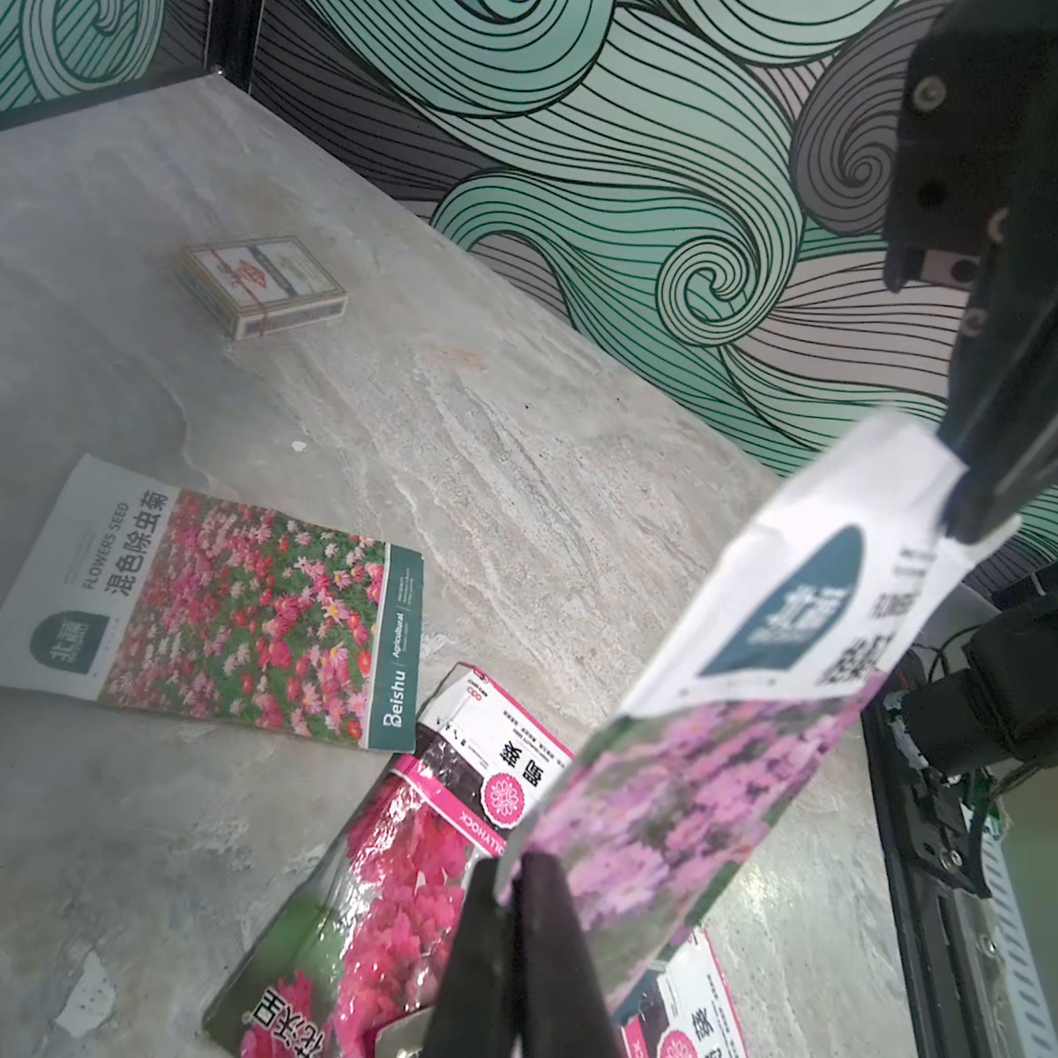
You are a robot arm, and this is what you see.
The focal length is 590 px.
width across the small box: 9cm
the small box camera depth: 38cm
